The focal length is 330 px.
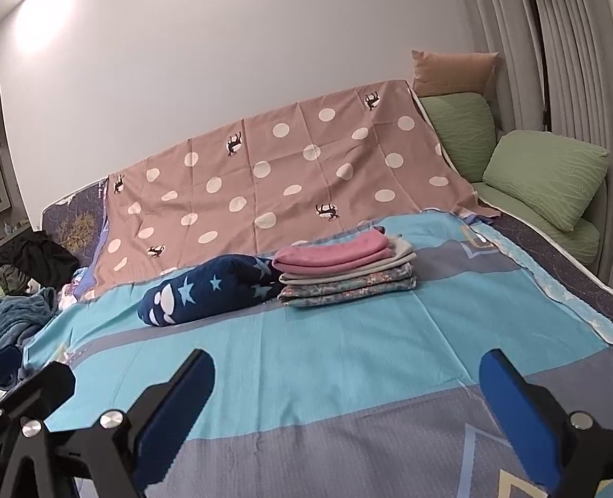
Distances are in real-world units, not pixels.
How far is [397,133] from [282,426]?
1174 millimetres

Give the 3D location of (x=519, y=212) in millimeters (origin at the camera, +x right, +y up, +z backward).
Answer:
(672, 123, -880)

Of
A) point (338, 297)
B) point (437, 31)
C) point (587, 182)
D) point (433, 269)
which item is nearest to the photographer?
point (338, 297)

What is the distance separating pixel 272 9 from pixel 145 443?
1648mm

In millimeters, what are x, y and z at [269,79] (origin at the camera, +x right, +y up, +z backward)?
(-184, 752, -1326)

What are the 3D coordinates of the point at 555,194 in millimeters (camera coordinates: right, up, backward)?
(731, 170, -760)

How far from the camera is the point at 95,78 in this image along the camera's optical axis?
129.3 cm

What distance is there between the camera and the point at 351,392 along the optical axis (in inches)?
13.31

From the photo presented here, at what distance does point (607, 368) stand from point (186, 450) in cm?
52.8

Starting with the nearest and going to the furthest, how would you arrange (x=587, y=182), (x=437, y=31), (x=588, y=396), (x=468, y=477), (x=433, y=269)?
(x=468, y=477) < (x=588, y=396) < (x=433, y=269) < (x=587, y=182) < (x=437, y=31)

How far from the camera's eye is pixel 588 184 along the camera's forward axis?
67.6 centimetres

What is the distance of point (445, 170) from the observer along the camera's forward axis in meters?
1.111

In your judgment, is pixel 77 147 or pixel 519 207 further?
pixel 77 147

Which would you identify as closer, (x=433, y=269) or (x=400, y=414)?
(x=400, y=414)

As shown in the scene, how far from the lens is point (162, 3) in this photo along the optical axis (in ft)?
3.885

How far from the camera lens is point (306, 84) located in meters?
1.334

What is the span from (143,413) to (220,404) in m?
0.329

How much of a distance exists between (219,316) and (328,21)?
1.363 meters

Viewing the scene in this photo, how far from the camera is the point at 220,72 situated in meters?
1.312

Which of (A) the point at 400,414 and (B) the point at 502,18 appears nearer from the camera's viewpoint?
(A) the point at 400,414

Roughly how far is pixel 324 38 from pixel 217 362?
140.8 centimetres

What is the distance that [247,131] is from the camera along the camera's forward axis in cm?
132.4

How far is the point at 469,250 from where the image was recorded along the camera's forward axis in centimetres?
62.4
